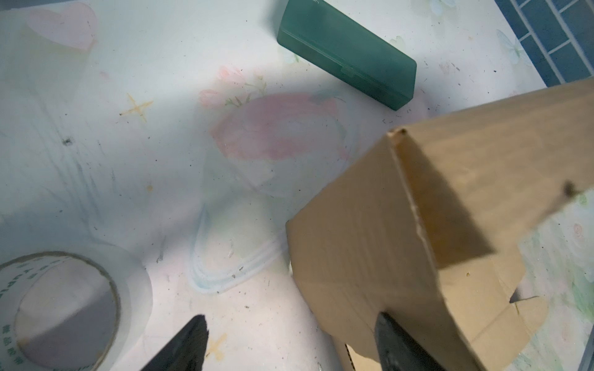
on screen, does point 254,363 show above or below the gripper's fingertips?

below

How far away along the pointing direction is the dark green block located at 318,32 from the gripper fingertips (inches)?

about 10.2 in

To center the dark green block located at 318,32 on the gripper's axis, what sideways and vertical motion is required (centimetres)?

4.1 cm to the right, 14.9 cm up

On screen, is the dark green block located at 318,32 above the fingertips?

yes

